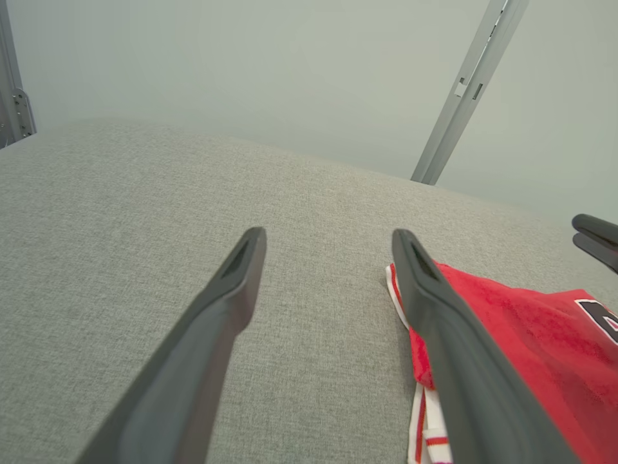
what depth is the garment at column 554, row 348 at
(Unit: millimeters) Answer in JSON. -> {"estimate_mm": 212}
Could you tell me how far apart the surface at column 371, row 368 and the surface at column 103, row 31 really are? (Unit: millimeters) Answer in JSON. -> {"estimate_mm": 820}
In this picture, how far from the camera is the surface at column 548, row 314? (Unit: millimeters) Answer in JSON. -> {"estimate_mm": 224}
